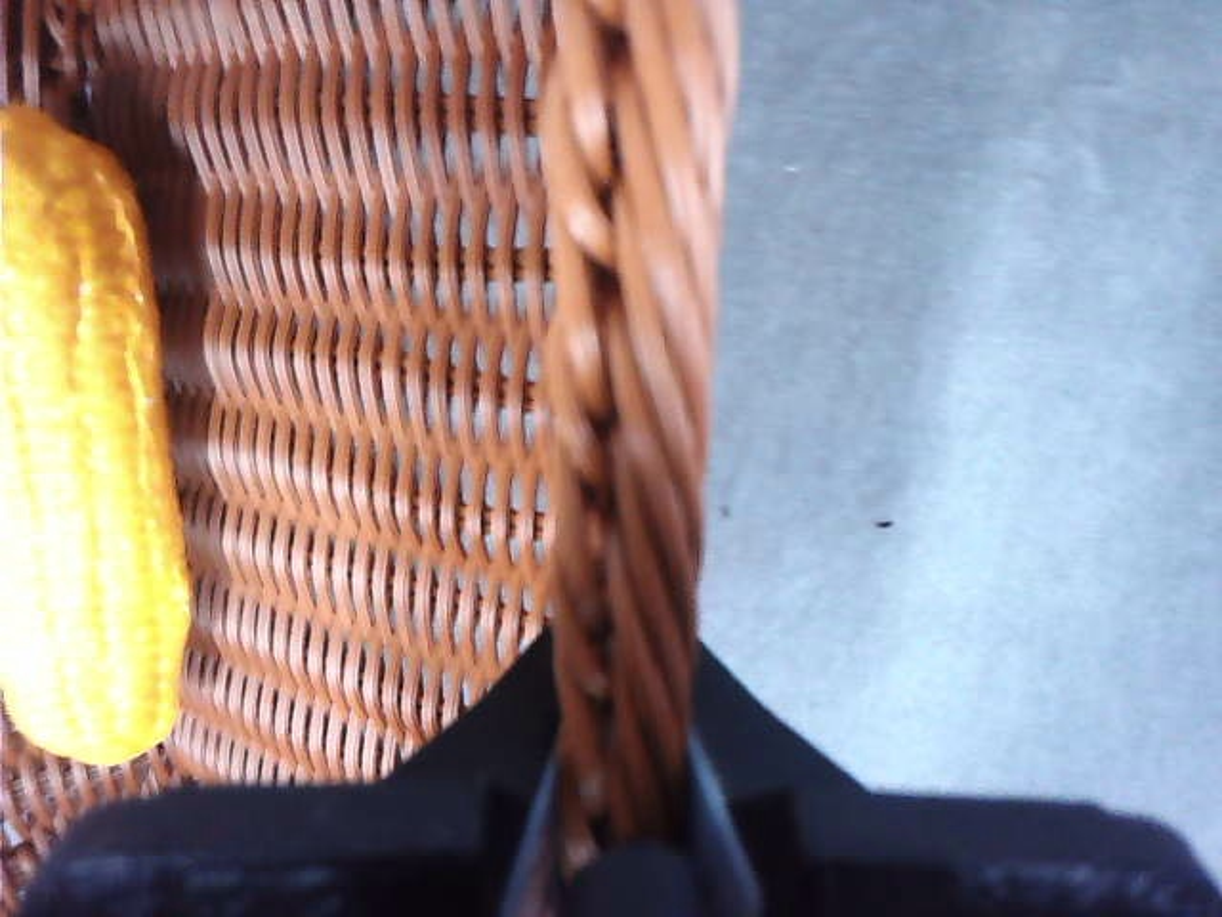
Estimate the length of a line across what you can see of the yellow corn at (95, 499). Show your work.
Physical size ~ 14.2 cm
Endpoints: (95, 146), (95, 765)
Apparent size = 765 - 146 = 619 px
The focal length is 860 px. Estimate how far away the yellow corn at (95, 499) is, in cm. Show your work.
Distance from the camera = focal length * physical size / apparent size = 860 * 14.2 / 619 = 19.7 cm
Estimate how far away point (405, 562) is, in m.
0.187
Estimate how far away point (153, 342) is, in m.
0.197
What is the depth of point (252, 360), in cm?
19.5
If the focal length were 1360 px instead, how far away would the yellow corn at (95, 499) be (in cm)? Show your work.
Distance from the camera = focal length * physical size / apparent size = 1360 * 14.2 / 619 = 31.2 cm
